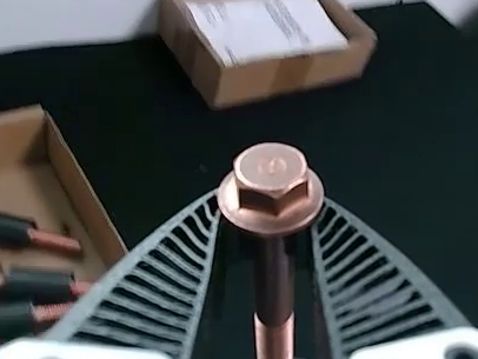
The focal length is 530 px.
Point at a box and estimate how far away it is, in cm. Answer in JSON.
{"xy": [225, 86], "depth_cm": 45.8}
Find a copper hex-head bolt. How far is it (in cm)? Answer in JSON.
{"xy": [270, 197], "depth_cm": 10.7}
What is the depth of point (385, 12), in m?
0.745
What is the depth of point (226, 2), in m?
0.531
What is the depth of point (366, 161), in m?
0.496
